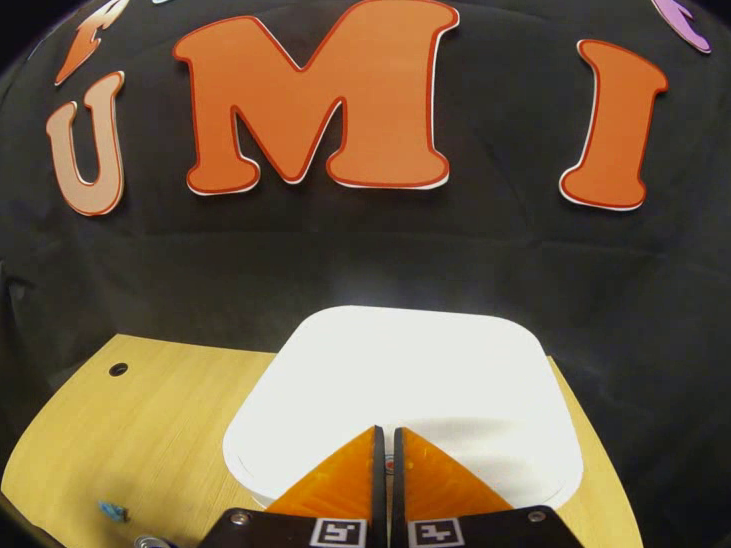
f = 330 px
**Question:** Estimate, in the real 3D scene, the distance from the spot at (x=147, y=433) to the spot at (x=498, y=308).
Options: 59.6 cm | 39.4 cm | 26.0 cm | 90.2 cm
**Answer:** 59.6 cm

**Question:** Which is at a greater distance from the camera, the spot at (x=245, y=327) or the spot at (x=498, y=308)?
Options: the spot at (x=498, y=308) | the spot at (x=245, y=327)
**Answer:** the spot at (x=245, y=327)

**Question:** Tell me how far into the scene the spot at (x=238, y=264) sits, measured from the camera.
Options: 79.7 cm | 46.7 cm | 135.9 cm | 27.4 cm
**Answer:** 46.7 cm

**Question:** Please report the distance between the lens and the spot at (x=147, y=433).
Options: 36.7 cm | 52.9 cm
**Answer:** 36.7 cm

